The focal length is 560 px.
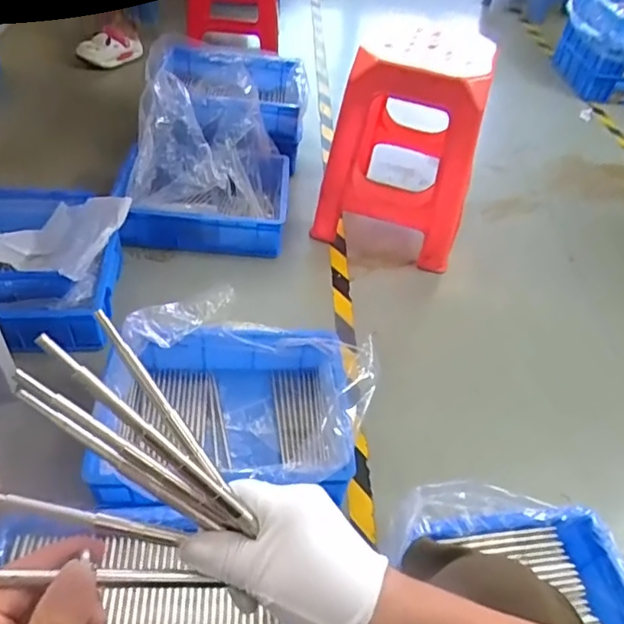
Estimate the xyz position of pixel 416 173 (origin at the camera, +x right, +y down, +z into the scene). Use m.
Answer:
(0.335, -0.445, 1.809)

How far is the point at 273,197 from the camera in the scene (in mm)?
1592

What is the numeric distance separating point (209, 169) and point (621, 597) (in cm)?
117.0

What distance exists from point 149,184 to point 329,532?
119.4 cm

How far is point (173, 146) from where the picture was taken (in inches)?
54.59

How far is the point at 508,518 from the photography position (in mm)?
836

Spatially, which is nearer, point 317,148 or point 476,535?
point 476,535

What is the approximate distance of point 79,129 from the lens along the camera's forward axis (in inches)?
62.81

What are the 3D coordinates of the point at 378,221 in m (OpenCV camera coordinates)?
(0.175, -0.237, 1.473)

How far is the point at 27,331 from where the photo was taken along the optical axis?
42.95 inches

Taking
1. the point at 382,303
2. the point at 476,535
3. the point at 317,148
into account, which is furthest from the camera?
the point at 317,148

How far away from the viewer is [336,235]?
1543 mm

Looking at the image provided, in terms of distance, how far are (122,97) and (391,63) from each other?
761 millimetres

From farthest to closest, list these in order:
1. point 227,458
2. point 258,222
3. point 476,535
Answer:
point 258,222 → point 227,458 → point 476,535

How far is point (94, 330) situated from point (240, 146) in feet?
2.198

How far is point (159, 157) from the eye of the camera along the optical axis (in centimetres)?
137.3

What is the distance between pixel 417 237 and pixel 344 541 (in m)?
1.192

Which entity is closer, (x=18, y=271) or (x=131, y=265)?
(x=18, y=271)

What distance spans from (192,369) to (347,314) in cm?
38.4

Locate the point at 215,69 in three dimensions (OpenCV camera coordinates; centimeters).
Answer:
(-27.0, -67.7, 157.3)

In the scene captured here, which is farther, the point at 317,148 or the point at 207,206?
the point at 317,148

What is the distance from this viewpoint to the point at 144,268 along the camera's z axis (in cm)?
134.6

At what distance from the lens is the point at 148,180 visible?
1356 mm
